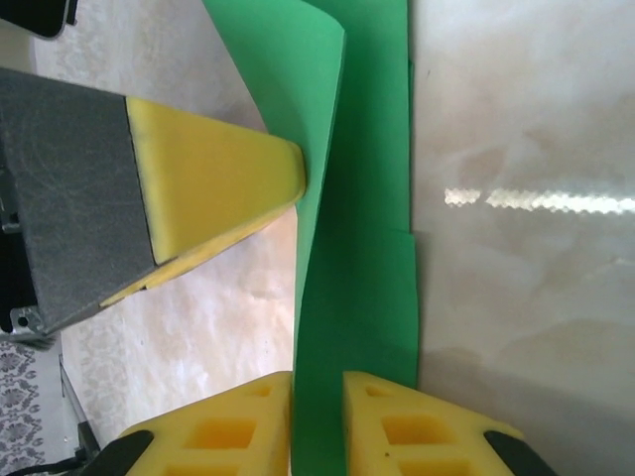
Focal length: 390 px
whats closer to the camera pixel x=390, y=264 or pixel x=585, y=414 -> pixel x=585, y=414
What's the depth of pixel x=287, y=377 in this frame (cm)? Leave out the unit. -> 8.5
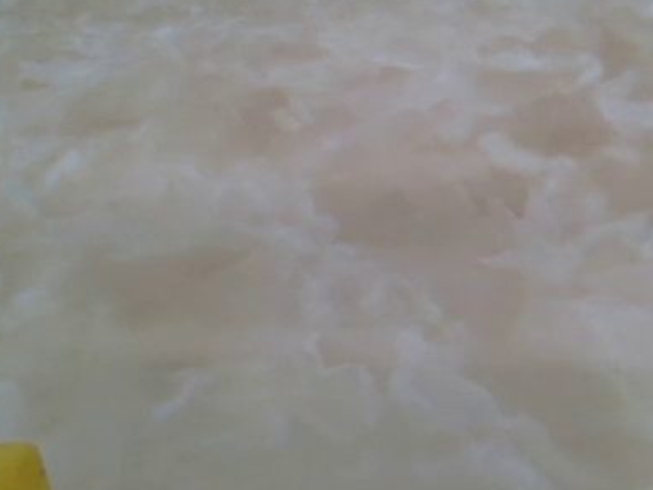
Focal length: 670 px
whats closer to the camera pixel x=528, y=418 or pixel x=137, y=129 -> pixel x=528, y=418
What's the depth of pixel x=12, y=190 in this frame (cm)? Leave out the unit. -> 23.6
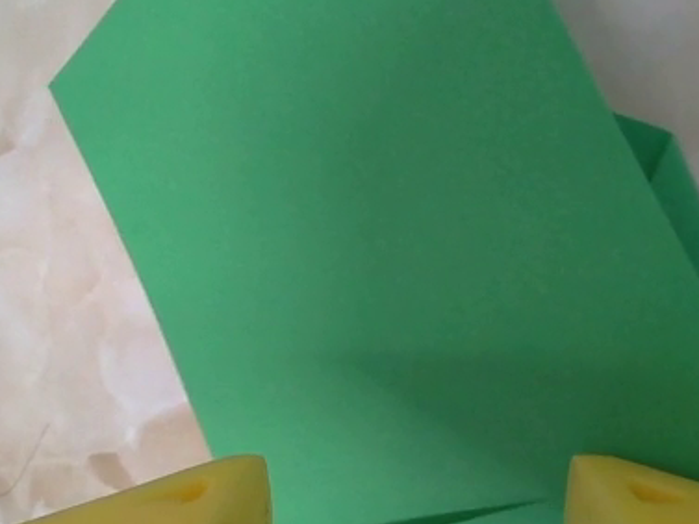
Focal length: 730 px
whats closer to the camera pixel x=557, y=313 or pixel x=212, y=389 -> pixel x=557, y=313
What's the depth of pixel x=449, y=506 in this frame (cm)? Leave out the unit. -> 10.6
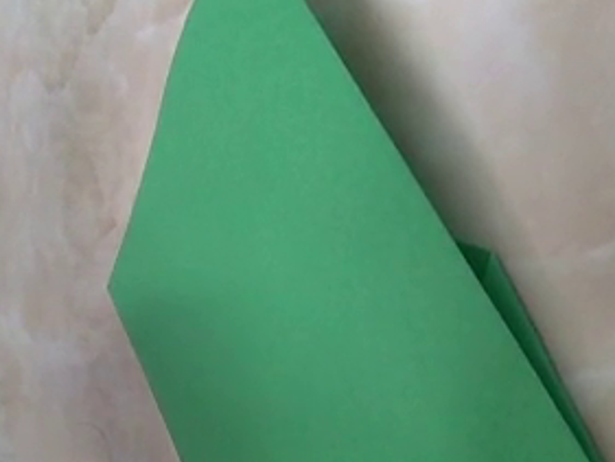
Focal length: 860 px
whats closer to the camera pixel x=152, y=428 or pixel x=557, y=263 -> pixel x=557, y=263
What's the depth of pixel x=259, y=86 in this frame (cm)? Leave out the unit. -> 12.6
